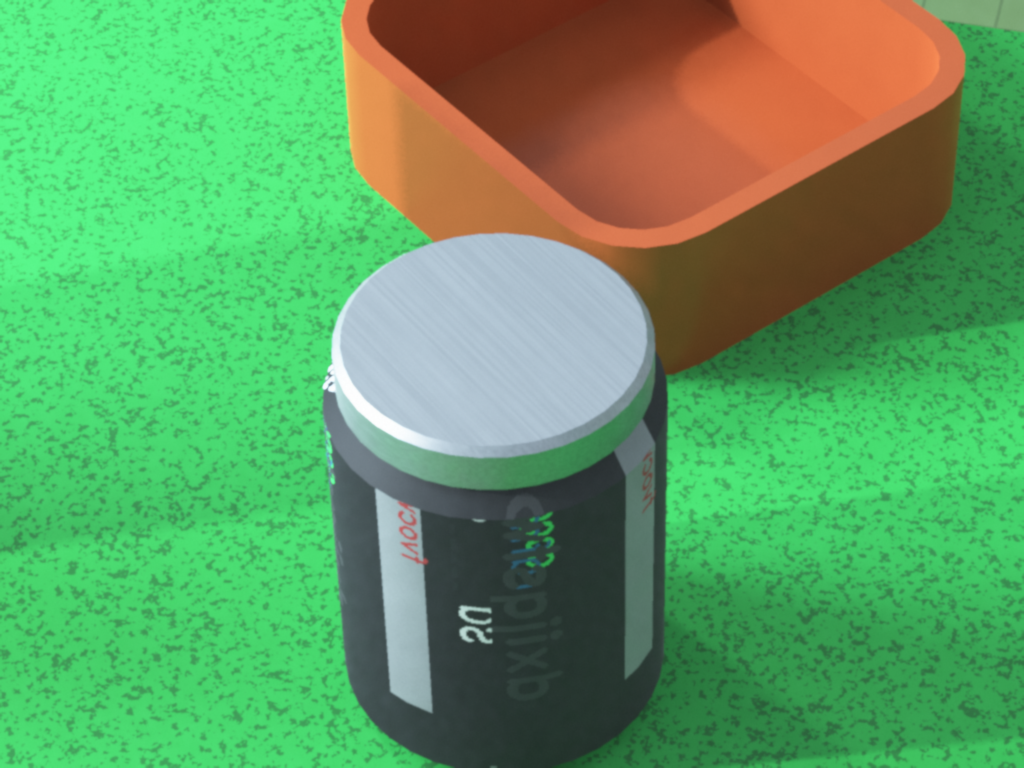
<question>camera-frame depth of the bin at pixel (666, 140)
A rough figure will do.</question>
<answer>1027 mm</answer>
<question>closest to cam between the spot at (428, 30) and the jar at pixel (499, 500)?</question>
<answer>the jar at pixel (499, 500)</answer>
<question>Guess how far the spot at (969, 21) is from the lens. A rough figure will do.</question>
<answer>2042 mm</answer>
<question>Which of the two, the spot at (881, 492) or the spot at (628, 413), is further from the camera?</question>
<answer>the spot at (881, 492)</answer>
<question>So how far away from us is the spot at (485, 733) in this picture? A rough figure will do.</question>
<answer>830 mm</answer>
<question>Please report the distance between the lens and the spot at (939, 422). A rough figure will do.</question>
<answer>938 mm</answer>
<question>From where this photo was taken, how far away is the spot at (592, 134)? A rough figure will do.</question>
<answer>1030 mm</answer>
